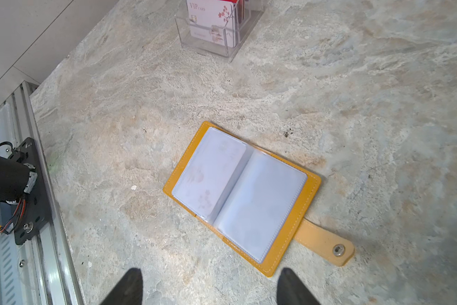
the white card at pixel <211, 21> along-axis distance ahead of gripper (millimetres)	330
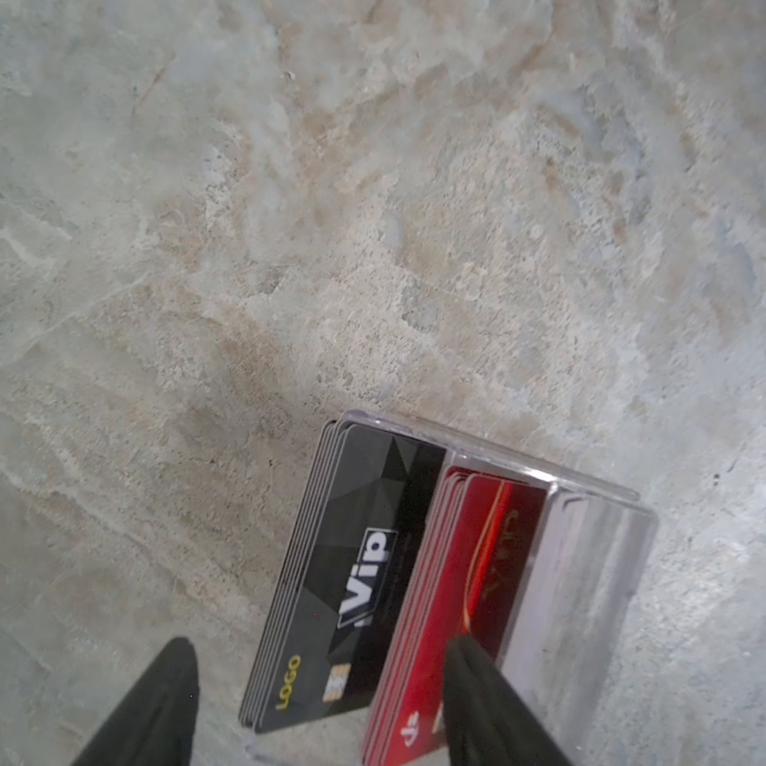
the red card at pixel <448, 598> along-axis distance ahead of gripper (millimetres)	43
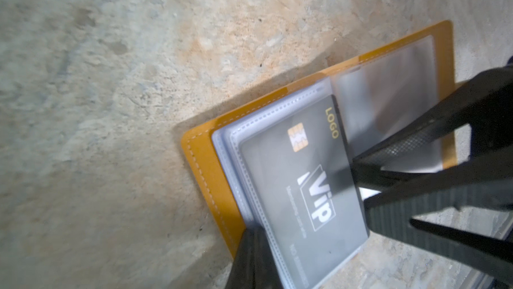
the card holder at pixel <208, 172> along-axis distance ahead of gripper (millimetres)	6
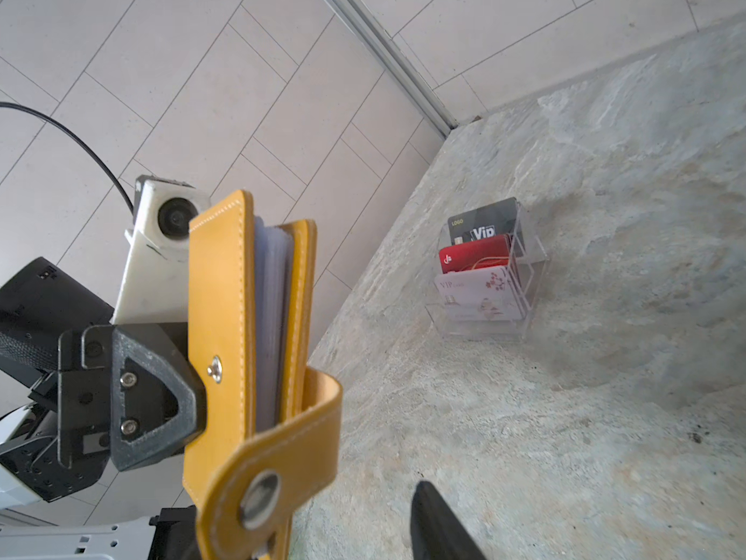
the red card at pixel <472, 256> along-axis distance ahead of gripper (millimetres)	309
